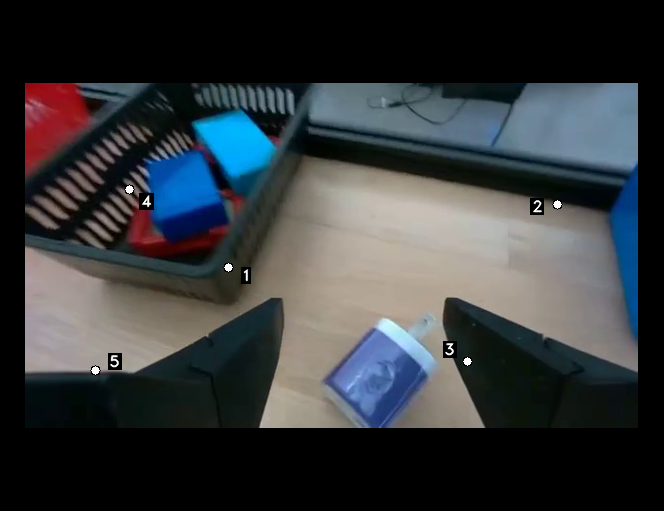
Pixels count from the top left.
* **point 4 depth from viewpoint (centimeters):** 18.9
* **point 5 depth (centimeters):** 14.3
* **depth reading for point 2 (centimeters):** 19.6
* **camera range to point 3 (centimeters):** 9.1
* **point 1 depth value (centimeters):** 12.2
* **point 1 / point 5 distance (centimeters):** 8.8
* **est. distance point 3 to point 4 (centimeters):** 20.4
